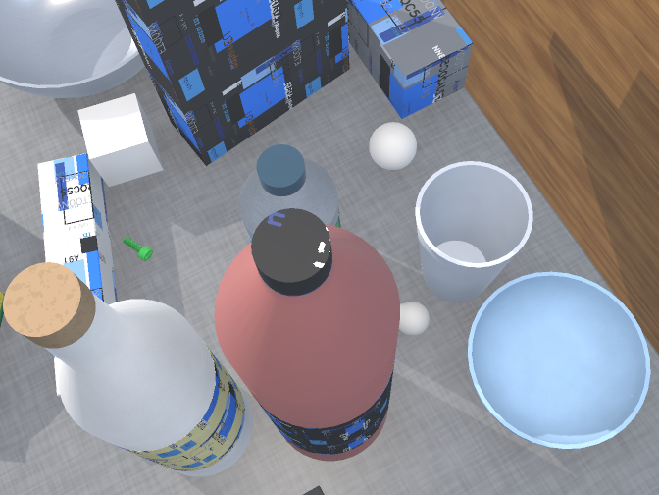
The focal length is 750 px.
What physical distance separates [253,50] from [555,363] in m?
0.329

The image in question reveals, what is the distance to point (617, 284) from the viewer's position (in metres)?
1.043

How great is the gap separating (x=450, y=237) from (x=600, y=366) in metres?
0.150

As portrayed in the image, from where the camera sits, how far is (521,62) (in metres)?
0.997

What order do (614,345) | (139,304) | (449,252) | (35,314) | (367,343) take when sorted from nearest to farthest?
1. (35,314)
2. (367,343)
3. (139,304)
4. (614,345)
5. (449,252)

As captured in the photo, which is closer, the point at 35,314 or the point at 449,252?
the point at 35,314

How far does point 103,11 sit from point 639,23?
52.2cm

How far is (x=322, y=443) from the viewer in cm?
46.5

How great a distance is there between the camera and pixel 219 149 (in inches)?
25.34

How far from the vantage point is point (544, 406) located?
1.825 ft

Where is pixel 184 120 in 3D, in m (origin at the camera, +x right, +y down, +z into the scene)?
(-0.113, -0.099, 0.591)

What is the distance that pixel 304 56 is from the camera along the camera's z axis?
2.030 ft

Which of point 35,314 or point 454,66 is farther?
point 454,66

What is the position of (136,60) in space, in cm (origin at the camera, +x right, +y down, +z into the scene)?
(-15.9, -15.4, 62.1)

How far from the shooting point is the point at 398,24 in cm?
61.8

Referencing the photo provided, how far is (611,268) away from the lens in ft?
3.401

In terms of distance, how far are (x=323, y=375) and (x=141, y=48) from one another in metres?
0.330
